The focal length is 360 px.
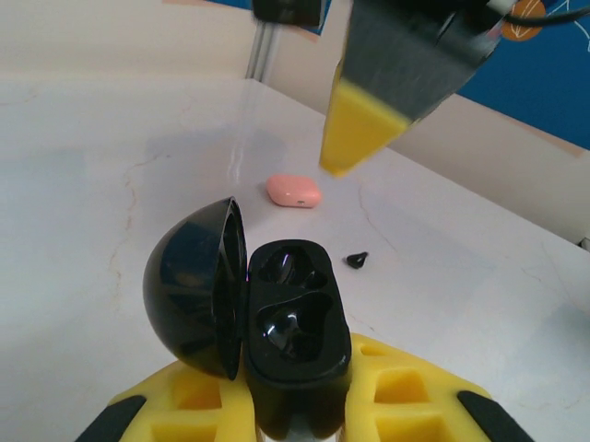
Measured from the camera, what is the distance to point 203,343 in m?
0.058

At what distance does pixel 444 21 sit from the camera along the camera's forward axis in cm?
15.3

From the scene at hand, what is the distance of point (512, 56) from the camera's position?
1.934 ft

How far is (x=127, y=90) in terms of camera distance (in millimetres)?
523

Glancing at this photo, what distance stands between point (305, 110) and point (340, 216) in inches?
14.90

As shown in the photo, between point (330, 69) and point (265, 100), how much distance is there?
17.1cm

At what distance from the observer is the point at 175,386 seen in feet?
0.219

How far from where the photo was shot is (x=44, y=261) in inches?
9.42

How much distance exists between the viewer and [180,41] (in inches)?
25.42

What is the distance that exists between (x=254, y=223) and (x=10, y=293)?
0.630ft

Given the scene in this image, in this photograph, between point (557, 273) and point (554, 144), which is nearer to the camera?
point (557, 273)

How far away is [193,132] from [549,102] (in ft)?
1.826

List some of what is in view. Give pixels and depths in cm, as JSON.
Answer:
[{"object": "black case", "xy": [295, 322], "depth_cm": 7.7}, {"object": "pink case", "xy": [293, 192], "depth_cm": 38.4}]

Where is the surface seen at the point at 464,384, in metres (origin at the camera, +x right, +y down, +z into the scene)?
(0.030, 0.029, 0.063)

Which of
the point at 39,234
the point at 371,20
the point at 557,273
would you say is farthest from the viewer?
the point at 557,273

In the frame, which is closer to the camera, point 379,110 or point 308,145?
point 379,110

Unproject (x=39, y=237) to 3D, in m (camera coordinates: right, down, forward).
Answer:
(-0.182, 0.012, 0.254)

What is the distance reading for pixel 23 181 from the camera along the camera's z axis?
0.972ft
